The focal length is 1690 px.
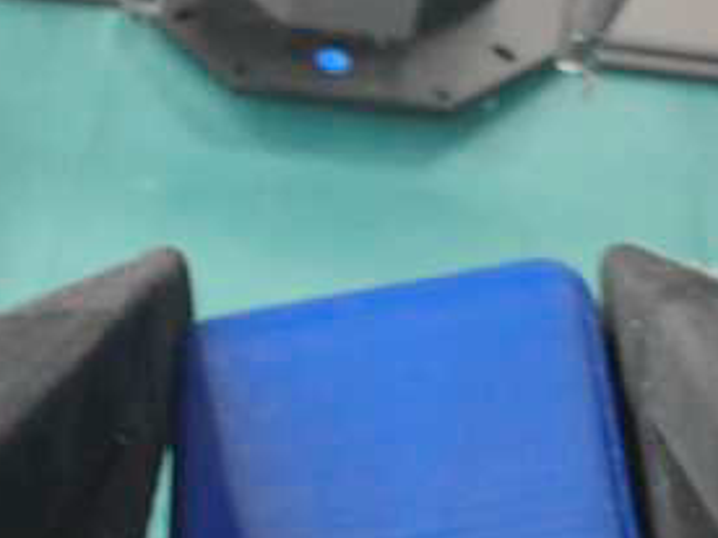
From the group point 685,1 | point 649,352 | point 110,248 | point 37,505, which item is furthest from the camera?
point 685,1

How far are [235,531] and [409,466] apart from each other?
0.015 meters

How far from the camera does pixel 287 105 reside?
0.637 m

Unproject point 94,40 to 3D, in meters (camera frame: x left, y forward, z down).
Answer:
(0.100, 0.646, -0.087)

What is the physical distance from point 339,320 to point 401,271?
1.461ft

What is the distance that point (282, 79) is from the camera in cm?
62.5

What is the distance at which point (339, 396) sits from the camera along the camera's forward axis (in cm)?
14.1

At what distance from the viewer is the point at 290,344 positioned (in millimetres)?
146

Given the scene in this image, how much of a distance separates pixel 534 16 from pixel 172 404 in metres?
0.524

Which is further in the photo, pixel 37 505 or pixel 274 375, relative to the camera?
pixel 274 375

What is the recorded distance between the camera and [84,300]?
13.5 centimetres

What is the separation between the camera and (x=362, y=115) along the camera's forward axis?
2.097 feet

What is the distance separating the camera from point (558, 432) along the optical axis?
5.39 inches

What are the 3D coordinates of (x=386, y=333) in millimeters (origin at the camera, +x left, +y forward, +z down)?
(-2, 145, 6)

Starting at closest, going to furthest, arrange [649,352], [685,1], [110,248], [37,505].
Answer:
[37,505] < [649,352] < [110,248] < [685,1]

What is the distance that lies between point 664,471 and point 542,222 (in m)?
0.478

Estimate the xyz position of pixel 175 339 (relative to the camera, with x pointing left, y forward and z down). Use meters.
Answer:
(0.016, 0.149, 0.006)

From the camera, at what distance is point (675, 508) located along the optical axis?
13.6 cm

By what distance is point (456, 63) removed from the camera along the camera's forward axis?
63.6 cm

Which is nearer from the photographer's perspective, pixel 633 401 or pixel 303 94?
pixel 633 401

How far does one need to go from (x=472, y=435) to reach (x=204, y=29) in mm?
512

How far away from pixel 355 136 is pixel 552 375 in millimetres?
494
